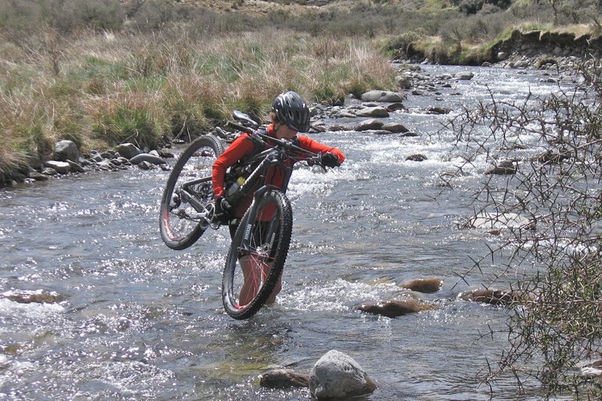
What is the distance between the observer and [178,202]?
7.34m

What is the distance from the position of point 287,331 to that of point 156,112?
8889 mm

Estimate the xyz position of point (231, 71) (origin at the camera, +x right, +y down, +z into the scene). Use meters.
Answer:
(-1.70, -3.16, 18.20)

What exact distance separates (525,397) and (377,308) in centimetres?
189

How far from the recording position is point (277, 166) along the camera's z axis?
580 centimetres

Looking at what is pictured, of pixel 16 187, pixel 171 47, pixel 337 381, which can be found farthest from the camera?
pixel 171 47

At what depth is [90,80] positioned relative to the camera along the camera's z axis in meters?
14.9

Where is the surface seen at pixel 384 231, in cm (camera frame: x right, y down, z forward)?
(94, 35, 843)

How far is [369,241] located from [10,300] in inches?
146

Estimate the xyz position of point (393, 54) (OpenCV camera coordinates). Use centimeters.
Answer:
(498, -788, 4025)

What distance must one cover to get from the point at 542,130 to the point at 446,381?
1.76 m

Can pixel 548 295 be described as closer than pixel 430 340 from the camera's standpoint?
Yes

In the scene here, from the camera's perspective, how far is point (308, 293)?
6.30 m

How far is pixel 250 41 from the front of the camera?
22.8m

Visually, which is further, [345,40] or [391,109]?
[345,40]

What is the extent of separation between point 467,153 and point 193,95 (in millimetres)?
5446

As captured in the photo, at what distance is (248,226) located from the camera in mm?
5602

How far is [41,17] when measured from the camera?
26.4 meters

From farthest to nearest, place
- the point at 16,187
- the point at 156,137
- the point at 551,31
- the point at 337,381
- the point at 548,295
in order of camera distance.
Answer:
the point at 551,31, the point at 156,137, the point at 16,187, the point at 337,381, the point at 548,295

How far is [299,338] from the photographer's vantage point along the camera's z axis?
5.28m

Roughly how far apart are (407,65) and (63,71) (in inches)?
780

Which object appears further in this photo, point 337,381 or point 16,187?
point 16,187

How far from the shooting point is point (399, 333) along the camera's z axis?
532 cm
